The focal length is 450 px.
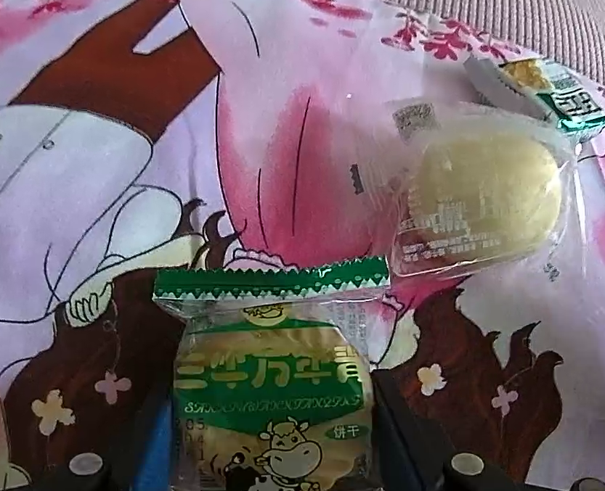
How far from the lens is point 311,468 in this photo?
0.312ft

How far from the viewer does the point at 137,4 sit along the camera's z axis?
0.688ft

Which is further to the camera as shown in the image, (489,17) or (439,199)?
(489,17)

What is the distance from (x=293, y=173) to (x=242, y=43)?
0.083 meters

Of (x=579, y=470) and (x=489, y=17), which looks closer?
(x=579, y=470)

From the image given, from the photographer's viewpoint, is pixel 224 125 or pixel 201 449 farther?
pixel 224 125

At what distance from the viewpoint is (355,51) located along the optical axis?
8.33 inches

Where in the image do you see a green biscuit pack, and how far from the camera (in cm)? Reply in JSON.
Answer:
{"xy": [273, 406], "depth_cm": 9.9}

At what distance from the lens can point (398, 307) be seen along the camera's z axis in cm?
14.8

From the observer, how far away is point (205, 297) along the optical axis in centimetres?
11.7

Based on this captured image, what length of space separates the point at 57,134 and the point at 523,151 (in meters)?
0.170

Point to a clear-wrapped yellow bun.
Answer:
[481,196]

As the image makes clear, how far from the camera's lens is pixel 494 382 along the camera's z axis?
138 mm

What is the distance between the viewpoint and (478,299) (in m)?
0.154

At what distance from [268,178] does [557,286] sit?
124 millimetres

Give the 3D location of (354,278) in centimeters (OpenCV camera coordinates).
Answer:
(1.4, 0.9, 12.1)

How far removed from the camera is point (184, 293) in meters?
0.119

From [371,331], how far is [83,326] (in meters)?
0.092

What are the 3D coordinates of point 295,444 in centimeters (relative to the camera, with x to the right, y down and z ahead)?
(-0.1, 4.6, 9.6)
